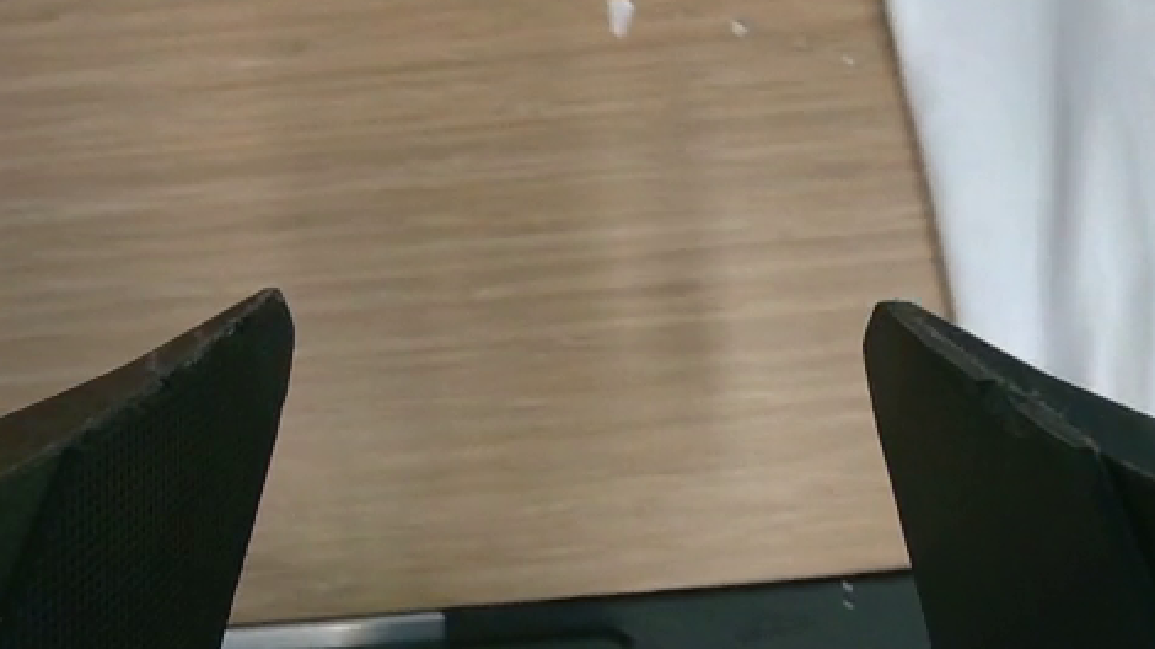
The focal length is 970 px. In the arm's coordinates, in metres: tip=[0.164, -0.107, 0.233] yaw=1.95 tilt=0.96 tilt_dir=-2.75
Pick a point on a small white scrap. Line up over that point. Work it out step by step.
Small white scrap: at (620, 8)
Where the gripper would land: (600, 301)
Gap right in the picture: about 0.009 m
Gap up in the picture: about 0.114 m
Picture right, in the arm's axes = (cos(yaw), sin(yaw)) = (cos(1.95), sin(1.95)) = (-0.370, 0.929)
Picture up, in the arm's axes = (-sin(yaw), cos(yaw)) = (-0.929, -0.370)
Move = gap right * picture right + gap up * picture up = 0.009 * (-0.370, 0.929) + 0.114 * (-0.929, -0.370) = (-0.109, -0.034) m
New position = tip + move = (0.164, -0.107) + (-0.109, -0.034) = (0.055, -0.141) m
Length of the move = sqrt((-0.109)^2 + (-0.034)^2) = 0.114 m
Lined up before the move (within 0.02 m)? 0.114 >= 0.02, so no
